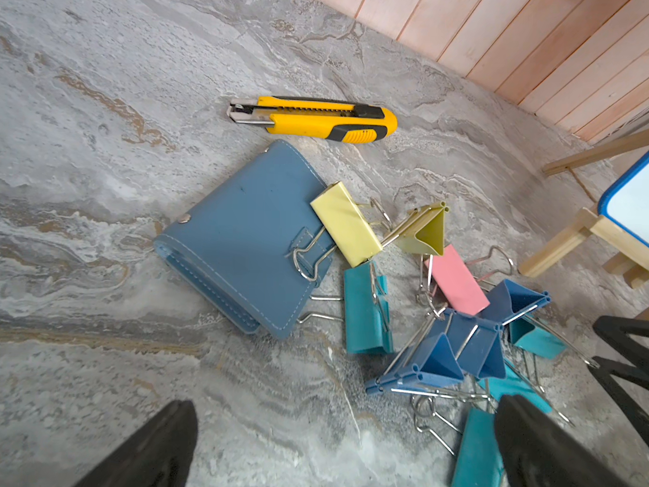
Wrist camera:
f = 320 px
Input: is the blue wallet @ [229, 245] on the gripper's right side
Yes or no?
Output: no
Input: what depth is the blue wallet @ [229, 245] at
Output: It's 0.166 m away.
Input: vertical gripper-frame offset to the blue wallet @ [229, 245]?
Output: Roughly 0.005 m up.
